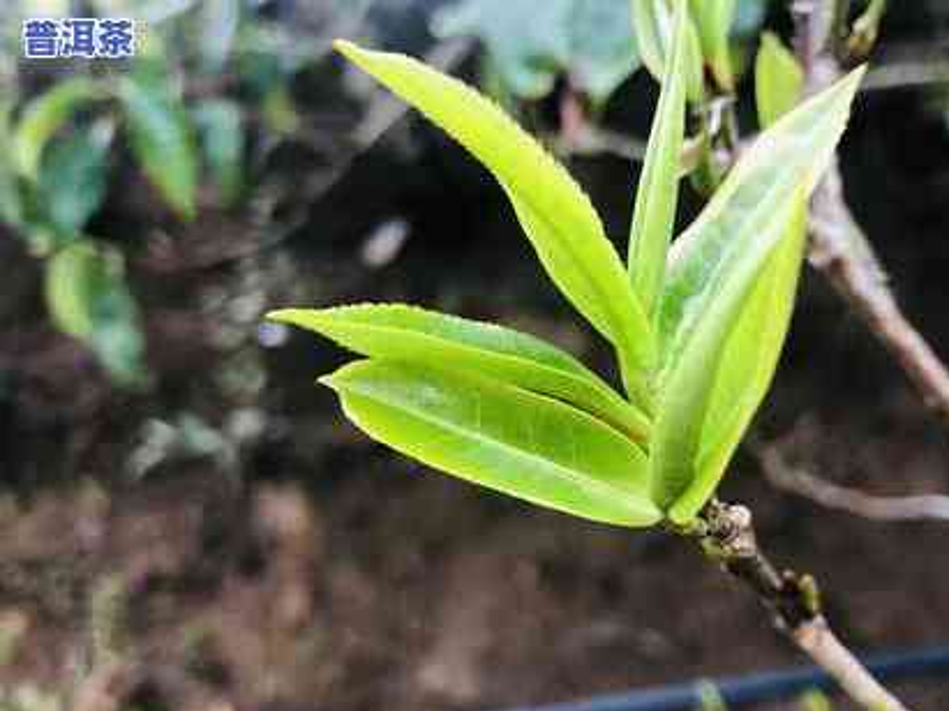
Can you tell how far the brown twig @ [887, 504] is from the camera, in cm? 44.2
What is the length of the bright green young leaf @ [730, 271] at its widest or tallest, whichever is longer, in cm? 5.7
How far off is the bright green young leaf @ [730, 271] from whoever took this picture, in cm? 21.8
